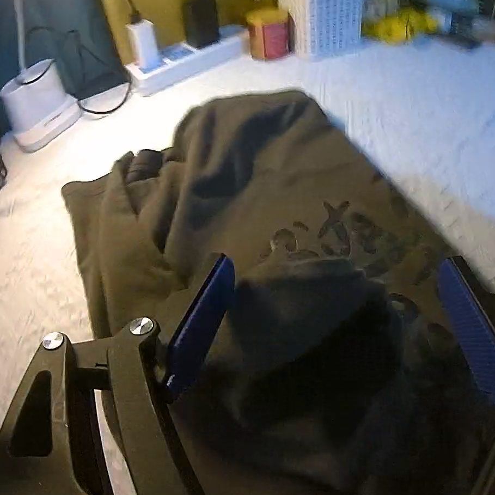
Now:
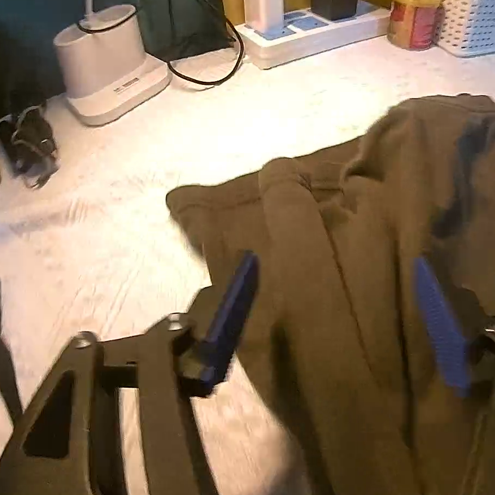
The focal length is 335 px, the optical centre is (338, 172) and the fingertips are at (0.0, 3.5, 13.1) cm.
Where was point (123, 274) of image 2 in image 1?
[38, 243]
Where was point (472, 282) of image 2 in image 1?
[228, 232]
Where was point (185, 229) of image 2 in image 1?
[68, 209]
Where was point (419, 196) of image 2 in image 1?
[192, 170]
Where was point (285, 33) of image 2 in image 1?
[159, 65]
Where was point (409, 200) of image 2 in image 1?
[187, 174]
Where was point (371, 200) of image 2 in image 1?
[170, 178]
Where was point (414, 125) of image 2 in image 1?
[204, 118]
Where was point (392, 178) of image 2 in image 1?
[186, 161]
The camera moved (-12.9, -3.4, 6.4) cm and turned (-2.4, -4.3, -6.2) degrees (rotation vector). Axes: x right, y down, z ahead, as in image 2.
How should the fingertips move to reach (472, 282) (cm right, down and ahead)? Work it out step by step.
Match in image 1: (228, 232)
Lens distortion: too large to triangulate
Depth ~ 15.6 cm
Right of the camera ~ 6.9 cm
Down from the camera ~ 5.7 cm
From the fingertips = (right, down, depth) - fingertips = (6.9, 5.7, 15.6) - (0.0, 3.5, 13.1) = (6.9, 2.2, 2.5) cm
Would closing now pinch that exact spot? no
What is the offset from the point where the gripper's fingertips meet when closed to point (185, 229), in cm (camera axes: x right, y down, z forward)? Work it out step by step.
Match in image 1: (68, 209)
Lens distortion: too large to triangulate
Depth ~ 16.7 cm
Right of the camera ~ -8.3 cm
Down from the camera ~ 3.1 cm
From the fingertips = (right, down, depth) - fingertips = (-8.3, 3.1, 16.7) - (0.0, 3.5, 13.1) = (-8.3, -0.4, 3.6) cm
Would closing now pinch that exact spot? no
